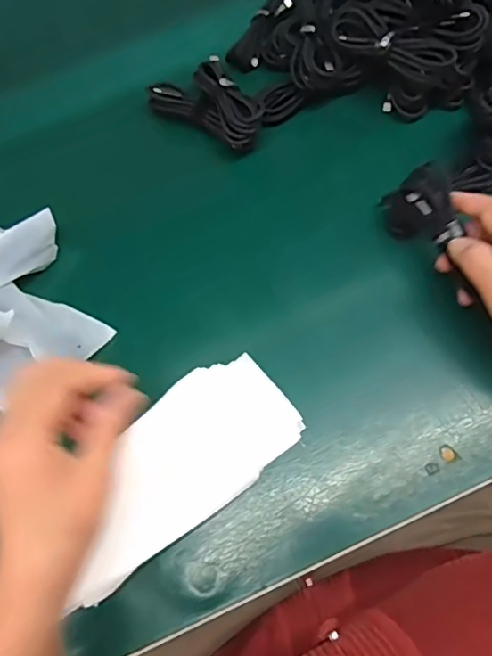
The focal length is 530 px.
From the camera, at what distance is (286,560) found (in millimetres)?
370

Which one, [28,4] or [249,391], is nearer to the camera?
[249,391]

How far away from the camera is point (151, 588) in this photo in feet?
1.22

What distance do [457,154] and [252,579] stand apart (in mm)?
369

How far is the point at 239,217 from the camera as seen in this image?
1.696 ft

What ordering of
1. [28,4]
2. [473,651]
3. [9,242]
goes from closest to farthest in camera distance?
[473,651]
[9,242]
[28,4]

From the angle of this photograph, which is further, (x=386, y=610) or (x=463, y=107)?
(x=463, y=107)

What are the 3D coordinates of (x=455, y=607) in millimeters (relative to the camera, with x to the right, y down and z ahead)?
(95, 127, 239)

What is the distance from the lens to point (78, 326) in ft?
1.40

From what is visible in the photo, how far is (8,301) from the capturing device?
42.5 cm

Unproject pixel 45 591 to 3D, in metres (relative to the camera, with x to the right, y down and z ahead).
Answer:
(-0.101, 0.133, 0.265)

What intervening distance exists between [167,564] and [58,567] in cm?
12.2

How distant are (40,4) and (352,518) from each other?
2.104 ft

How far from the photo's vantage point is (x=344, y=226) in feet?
1.61

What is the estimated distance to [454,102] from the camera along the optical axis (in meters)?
0.49

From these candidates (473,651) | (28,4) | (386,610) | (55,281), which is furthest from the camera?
(28,4)

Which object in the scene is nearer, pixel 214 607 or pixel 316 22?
pixel 214 607

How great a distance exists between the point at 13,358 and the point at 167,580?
0.20m

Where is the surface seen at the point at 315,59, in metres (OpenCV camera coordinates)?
(0.062, -0.239, 0.468)

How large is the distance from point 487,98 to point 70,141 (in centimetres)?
36.7

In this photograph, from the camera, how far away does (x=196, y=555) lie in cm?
37.4

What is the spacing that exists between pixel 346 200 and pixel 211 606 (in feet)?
1.16

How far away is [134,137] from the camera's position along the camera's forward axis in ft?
1.68
